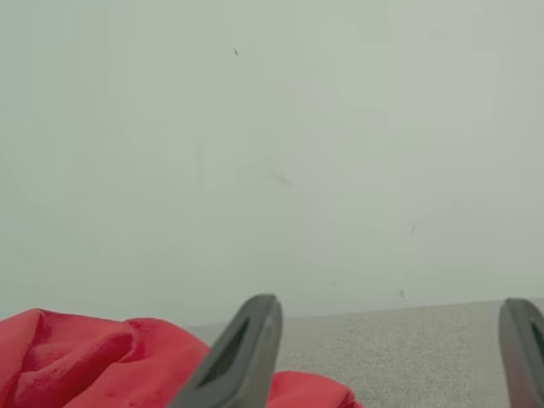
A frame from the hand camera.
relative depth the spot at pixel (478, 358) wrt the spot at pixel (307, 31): -33.1 cm
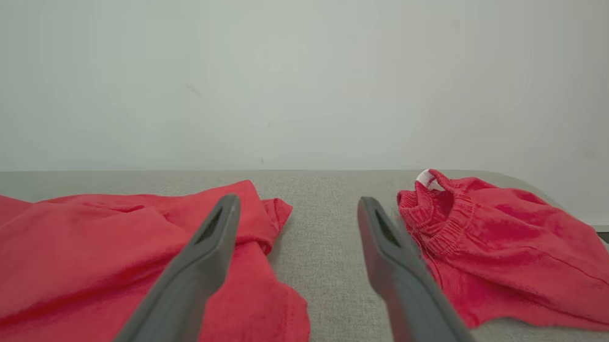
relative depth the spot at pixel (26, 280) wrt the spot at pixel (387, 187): -19.3 cm
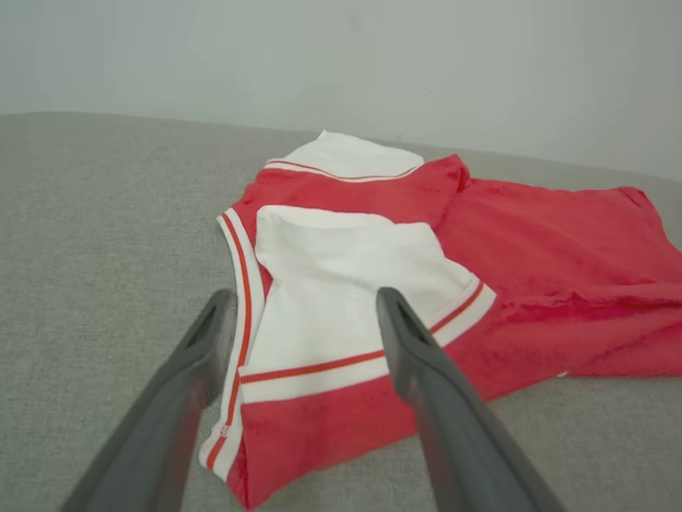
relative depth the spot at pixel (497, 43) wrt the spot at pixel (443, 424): 56.4 cm
